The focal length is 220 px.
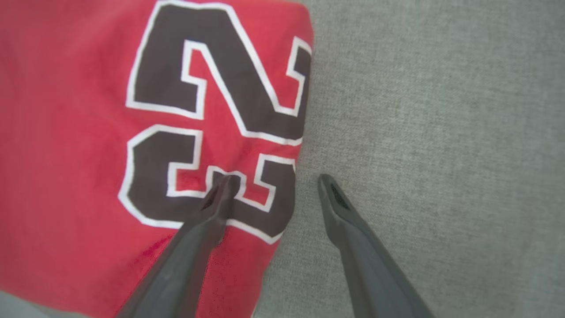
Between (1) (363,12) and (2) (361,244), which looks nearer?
(2) (361,244)

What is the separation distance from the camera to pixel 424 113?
9.5 centimetres

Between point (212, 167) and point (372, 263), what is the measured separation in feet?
0.235

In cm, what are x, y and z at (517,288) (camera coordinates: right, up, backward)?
(10.4, -5.0, -8.9)

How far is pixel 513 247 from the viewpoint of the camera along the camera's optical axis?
89mm

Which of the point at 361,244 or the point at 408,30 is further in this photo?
the point at 408,30

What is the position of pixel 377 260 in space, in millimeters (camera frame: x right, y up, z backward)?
(30, -26, -67)

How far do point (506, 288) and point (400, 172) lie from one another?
69mm

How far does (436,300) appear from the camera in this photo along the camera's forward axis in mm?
95

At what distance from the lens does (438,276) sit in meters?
0.095

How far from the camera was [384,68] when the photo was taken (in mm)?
98

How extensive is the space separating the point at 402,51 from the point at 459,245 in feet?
0.299

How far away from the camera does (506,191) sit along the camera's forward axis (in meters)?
0.089

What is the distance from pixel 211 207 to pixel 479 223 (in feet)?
0.375

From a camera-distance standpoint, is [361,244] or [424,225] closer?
[361,244]

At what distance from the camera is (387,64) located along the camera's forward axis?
3.86 inches

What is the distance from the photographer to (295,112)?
0.297 feet

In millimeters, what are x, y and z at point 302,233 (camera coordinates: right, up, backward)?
(10, -28, -105)

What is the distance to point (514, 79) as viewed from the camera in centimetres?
8.9

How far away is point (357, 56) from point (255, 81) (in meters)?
0.052

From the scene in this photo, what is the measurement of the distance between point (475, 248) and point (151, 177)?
0.145m
